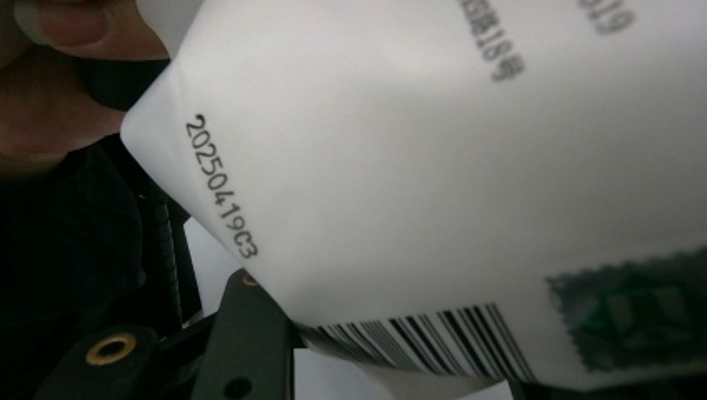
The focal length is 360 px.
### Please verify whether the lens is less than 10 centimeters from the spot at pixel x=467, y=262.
yes

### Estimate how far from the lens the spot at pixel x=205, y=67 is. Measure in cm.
6.2 centimeters

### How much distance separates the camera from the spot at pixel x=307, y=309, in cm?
7.1 centimeters

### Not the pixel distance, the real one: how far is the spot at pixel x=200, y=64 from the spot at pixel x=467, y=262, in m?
0.055 meters

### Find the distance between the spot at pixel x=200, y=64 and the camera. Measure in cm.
6.2 centimeters

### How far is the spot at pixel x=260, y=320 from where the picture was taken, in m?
0.071 meters

